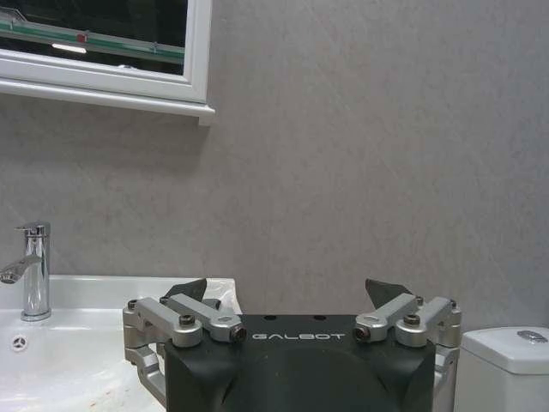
the surface at <16, 44> further from lens than the surface at <51, 224>
(yes/no)

No.

Please tell me the depth of the surface at <355, 123> as seen from the camera.

Its depth is about 896 millimetres.

I want to know how far the surface at <90, 218> is from the camera.

Approximately 750 millimetres.

Less than 900 millimetres between the lens and the surface at <70, 210>? (yes/no)

Yes.

depth of the surface at <85, 280>

Maybe 732 millimetres.

